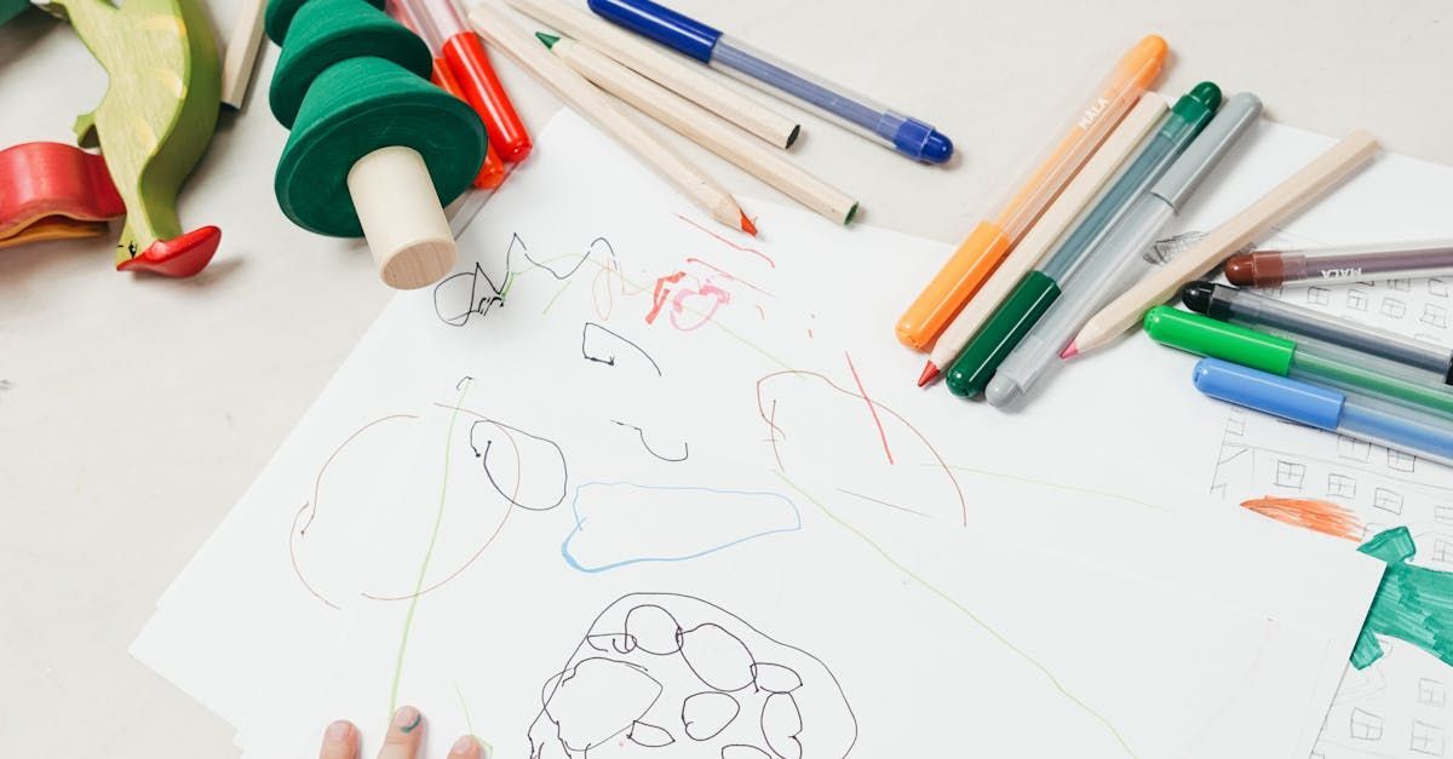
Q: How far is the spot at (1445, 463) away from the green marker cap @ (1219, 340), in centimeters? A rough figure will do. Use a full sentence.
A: distance from the spot at (1445, 463) to the green marker cap @ (1219, 340) is roughly 9 centimeters
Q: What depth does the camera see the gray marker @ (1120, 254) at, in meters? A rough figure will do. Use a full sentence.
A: Looking through the camera, the gray marker @ (1120, 254) is about 0.68 meters away.
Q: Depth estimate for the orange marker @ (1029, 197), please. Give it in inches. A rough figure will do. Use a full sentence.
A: The range from the camera to the orange marker @ (1029, 197) is 27 inches.
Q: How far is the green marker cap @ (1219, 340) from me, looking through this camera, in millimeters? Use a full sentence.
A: The green marker cap @ (1219, 340) is at a depth of 655 millimeters.
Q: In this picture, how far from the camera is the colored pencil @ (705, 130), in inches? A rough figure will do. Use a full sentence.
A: Relative to the camera, the colored pencil @ (705, 130) sits at a depth of 29 inches.
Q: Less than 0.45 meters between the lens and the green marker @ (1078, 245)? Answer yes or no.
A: No.
